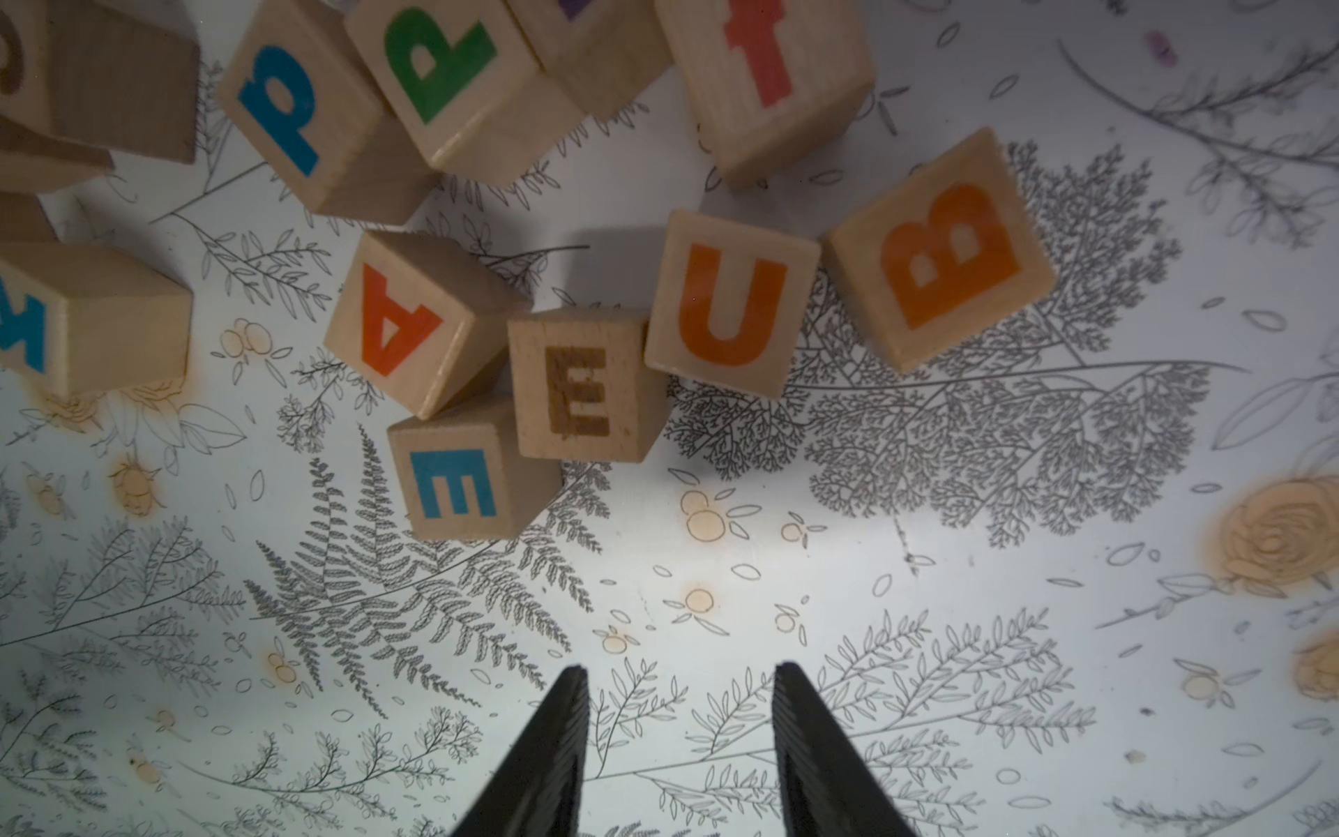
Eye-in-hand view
Quick one: the pale wooden block near column 736, row 271 narrower than 50 millimeters? Yes or no?
Answer: yes
In camera terms, the target is the pale wooden block near column 736, row 271: what left/right, up/down and forward/back move should the plain block near column 774, row 62 make to get there? In mm, please.
Answer: 5 to the left, then 31 down, then 10 forward
